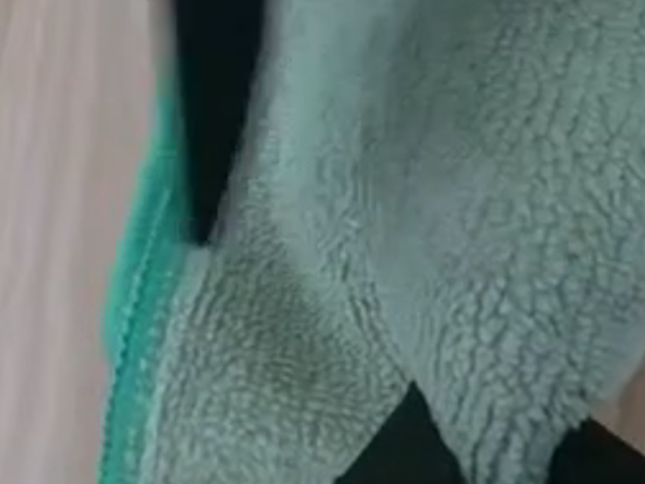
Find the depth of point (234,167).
Approx. 0.082 metres

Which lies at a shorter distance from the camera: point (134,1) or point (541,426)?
Point (541,426)

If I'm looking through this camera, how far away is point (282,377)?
Approx. 0.114 metres

